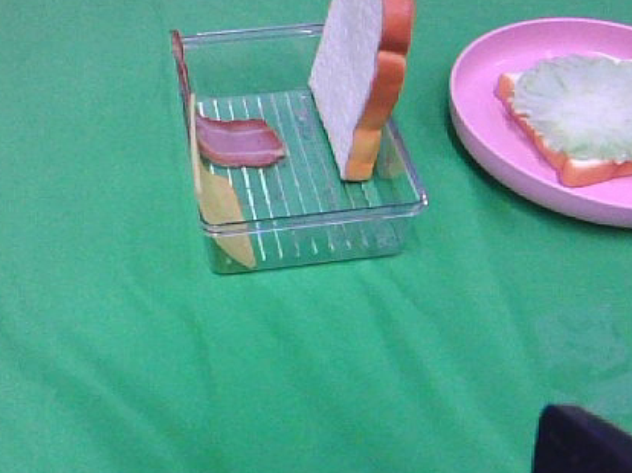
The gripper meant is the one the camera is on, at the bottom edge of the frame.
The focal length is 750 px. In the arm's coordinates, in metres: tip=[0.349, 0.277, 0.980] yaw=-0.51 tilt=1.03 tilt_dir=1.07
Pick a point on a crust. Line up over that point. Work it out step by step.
Crust: at (576, 174)
Going straight down, the gripper lands: below the picture
Offset right in the picture ≈ 0.221 m
Offset up in the picture ≈ 0.305 m
Picture right, in the arm's axes = (cos(yaw), sin(yaw)) = (cos(-0.51), sin(-0.51)) = (0.873, -0.488)
Picture up, in the arm's axes = (-sin(yaw), cos(yaw)) = (0.488, 0.873)
Move = offset right × picture right + offset up × picture up = 0.221 × (0.873, -0.488) + 0.305 × (0.488, 0.873) = (0.342, 0.158) m
Target = tip + move = (0.349, 0.277) + (0.342, 0.158) = (0.691, 0.435) m
Distance to move = √(0.342² + 0.158²) = 0.377 m
Lined up to begin with (within 0.02 m)? 0.377 ≥ 0.02, so no
